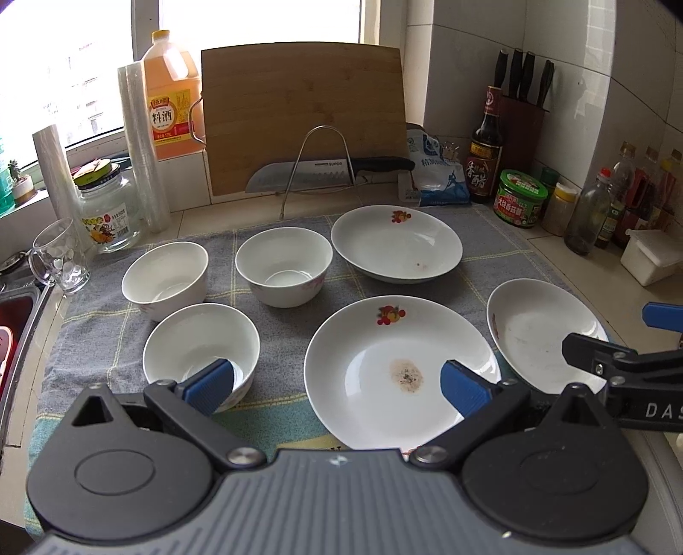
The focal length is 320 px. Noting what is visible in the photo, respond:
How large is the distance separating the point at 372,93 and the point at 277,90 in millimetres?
165

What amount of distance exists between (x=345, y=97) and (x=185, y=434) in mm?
537

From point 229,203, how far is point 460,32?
0.574m

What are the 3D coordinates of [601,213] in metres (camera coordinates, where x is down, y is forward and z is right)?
(-0.129, 0.410, 0.466)

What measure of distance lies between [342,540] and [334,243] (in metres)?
0.374

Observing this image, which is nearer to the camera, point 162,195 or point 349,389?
point 349,389

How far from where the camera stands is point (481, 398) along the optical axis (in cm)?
10.0

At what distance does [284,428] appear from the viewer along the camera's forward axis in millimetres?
251

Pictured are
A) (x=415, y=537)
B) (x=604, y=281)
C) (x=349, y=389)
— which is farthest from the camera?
(x=604, y=281)

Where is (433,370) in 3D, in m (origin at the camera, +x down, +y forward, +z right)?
(0.081, 0.293, 0.093)

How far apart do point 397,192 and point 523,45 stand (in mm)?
488

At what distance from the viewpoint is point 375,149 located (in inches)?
20.43

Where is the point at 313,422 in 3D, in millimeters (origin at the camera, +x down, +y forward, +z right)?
(117, 256, -22)

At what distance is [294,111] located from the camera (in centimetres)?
44.9

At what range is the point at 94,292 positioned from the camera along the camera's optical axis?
0.359 metres

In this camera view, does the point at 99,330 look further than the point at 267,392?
Yes

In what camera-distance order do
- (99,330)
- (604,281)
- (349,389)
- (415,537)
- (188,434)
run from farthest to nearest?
(604,281) → (99,330) → (349,389) → (188,434) → (415,537)

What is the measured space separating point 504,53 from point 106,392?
67.7 cm

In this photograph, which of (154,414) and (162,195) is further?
(162,195)

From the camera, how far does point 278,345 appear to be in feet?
1.031

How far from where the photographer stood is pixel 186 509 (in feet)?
0.131

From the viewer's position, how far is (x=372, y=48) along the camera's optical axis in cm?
44.3

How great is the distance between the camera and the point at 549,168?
1.690 ft
